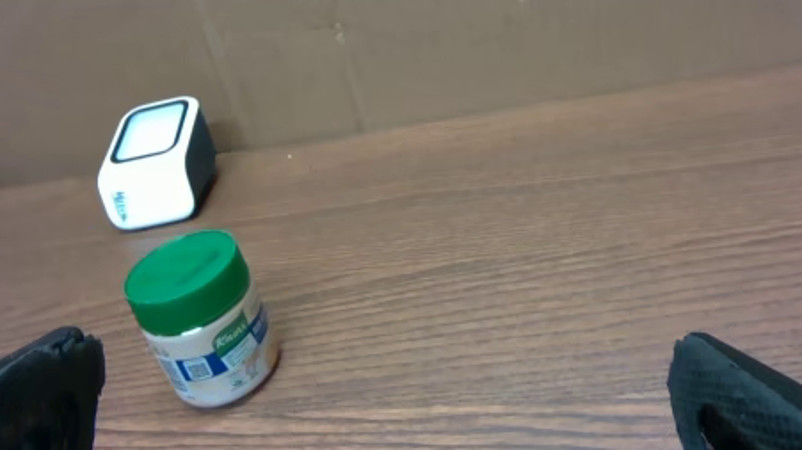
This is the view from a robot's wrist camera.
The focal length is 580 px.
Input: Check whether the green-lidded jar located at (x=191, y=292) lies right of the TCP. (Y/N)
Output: N
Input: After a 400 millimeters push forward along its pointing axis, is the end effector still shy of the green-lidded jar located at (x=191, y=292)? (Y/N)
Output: N
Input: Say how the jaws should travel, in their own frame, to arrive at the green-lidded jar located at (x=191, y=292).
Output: 109 millimeters to the left, 123 millimeters down, 171 millimeters forward
